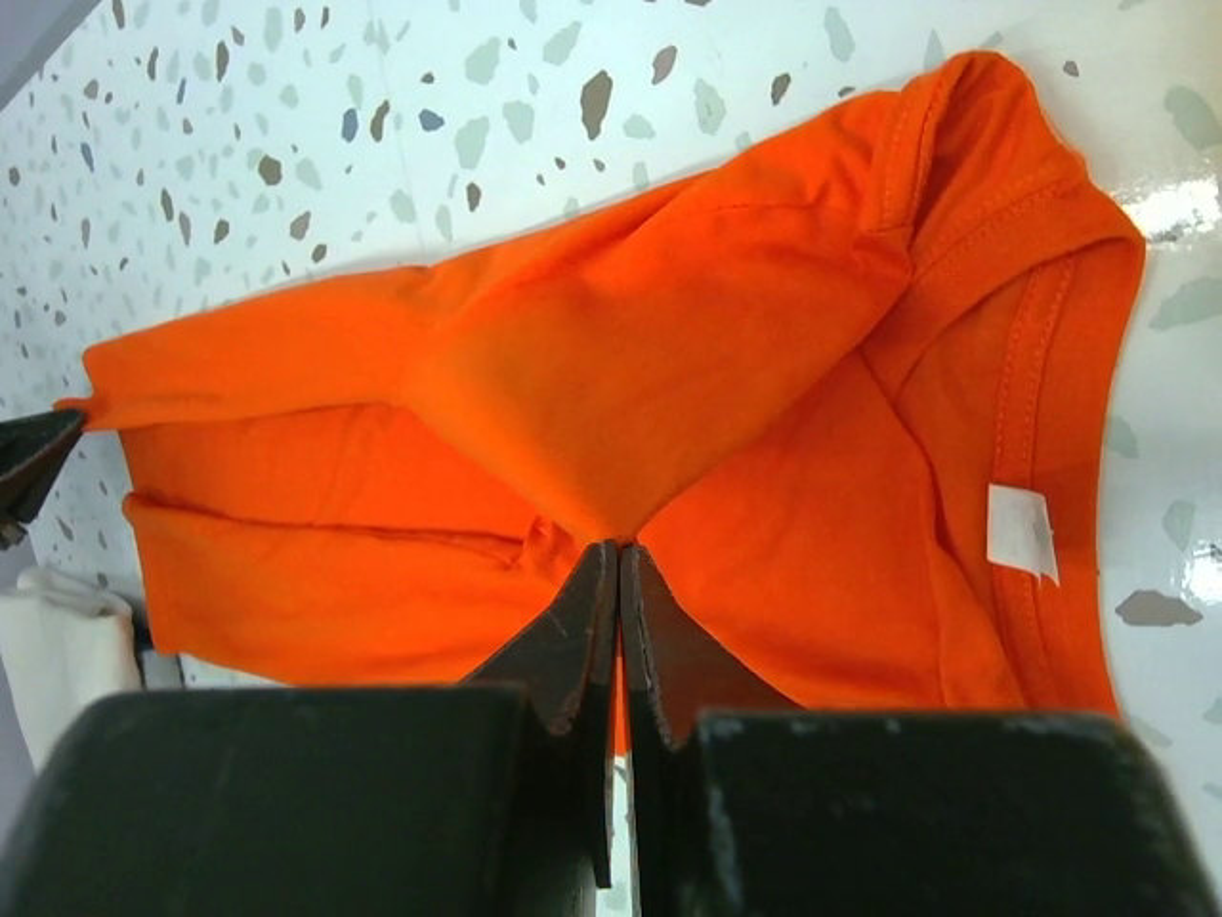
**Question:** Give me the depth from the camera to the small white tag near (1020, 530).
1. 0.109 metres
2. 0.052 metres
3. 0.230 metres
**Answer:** 3

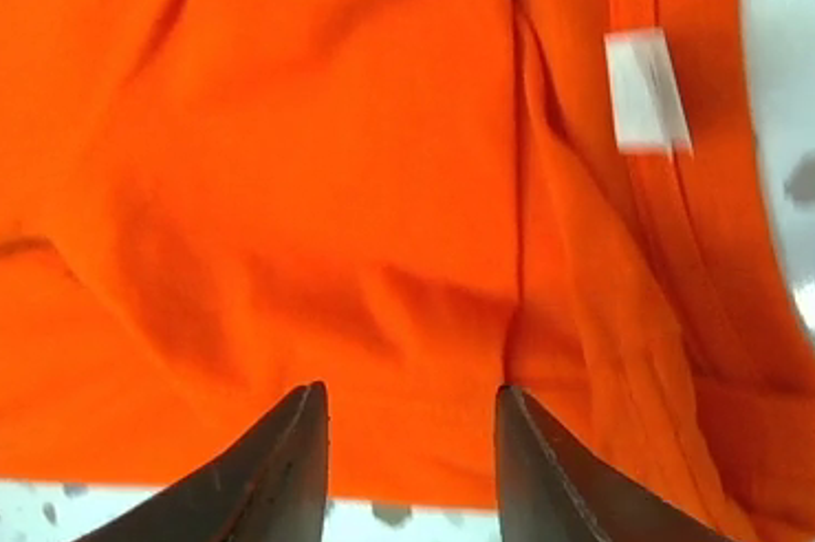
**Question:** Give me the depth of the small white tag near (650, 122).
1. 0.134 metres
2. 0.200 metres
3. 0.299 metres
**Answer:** 2

